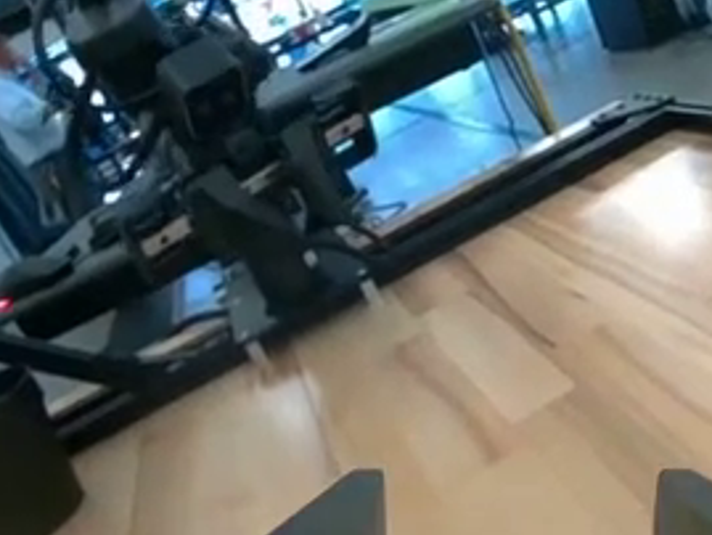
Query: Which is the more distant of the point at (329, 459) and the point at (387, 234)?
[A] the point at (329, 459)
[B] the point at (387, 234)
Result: [B] the point at (387, 234)
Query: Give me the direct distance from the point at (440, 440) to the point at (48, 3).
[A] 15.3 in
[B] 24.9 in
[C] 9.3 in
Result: [A] 15.3 in
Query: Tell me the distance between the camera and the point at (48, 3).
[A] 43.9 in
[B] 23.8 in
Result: [B] 23.8 in
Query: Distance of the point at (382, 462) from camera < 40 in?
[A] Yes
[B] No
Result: [A] Yes
